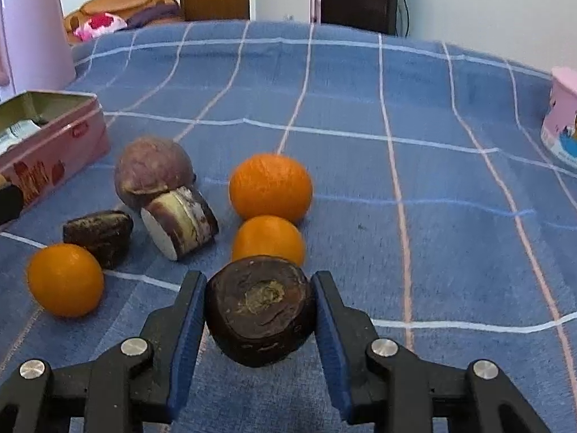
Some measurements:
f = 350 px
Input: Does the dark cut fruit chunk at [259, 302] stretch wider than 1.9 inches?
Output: No
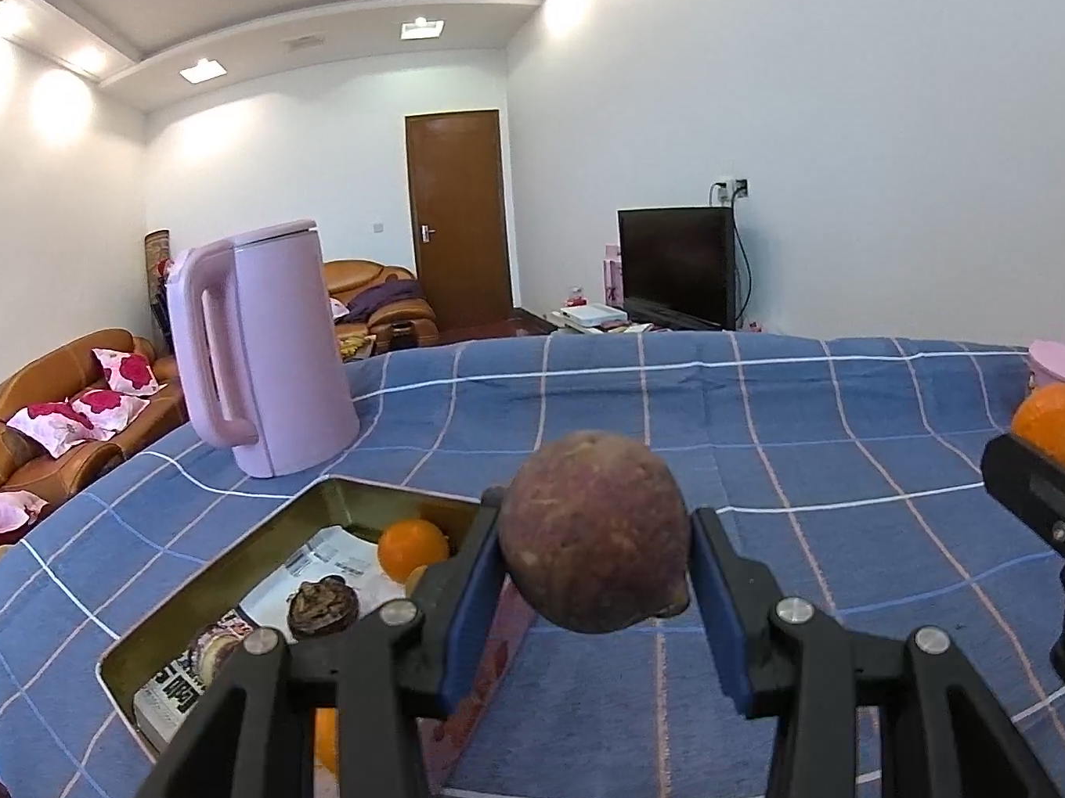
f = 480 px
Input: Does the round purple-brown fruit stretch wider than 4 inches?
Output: No
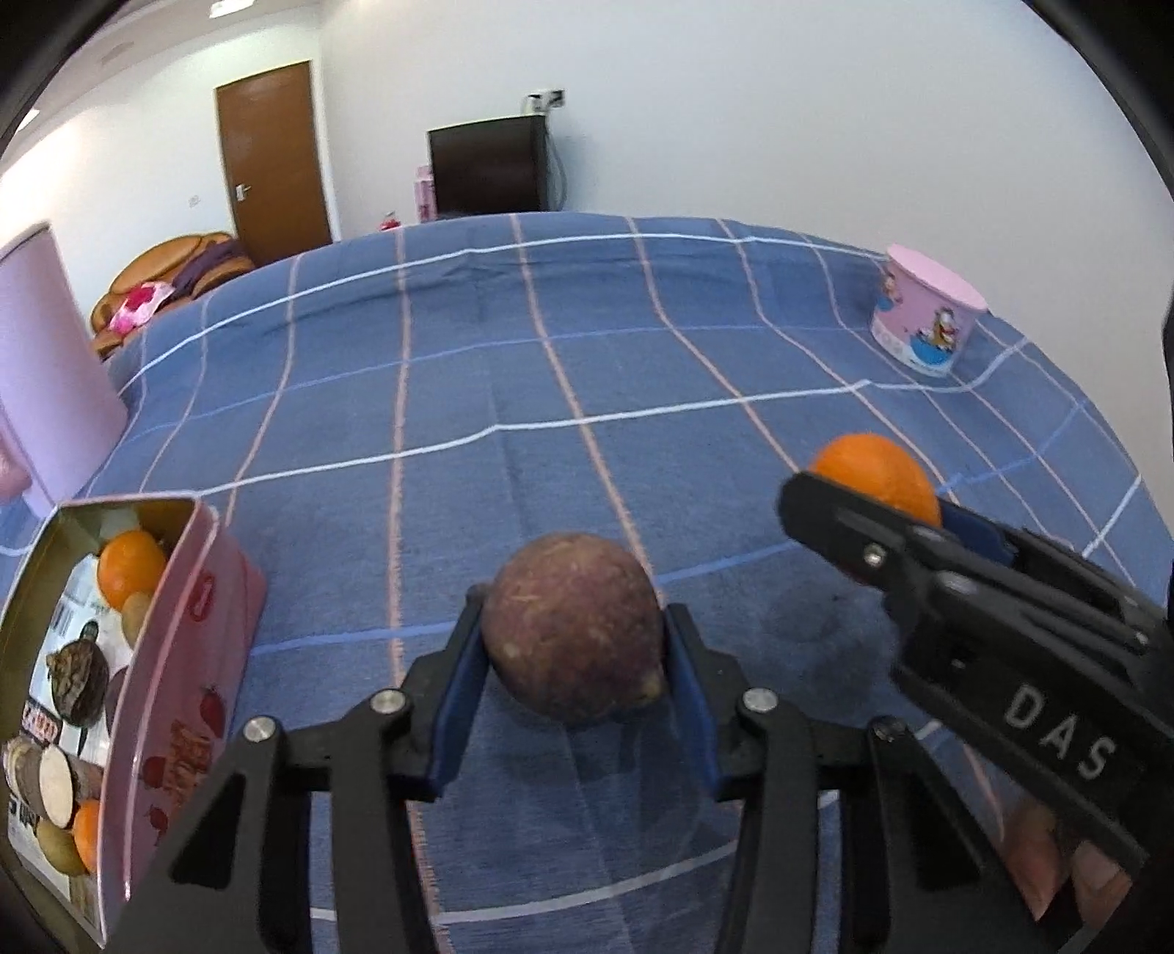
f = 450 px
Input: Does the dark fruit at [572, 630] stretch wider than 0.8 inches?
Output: Yes
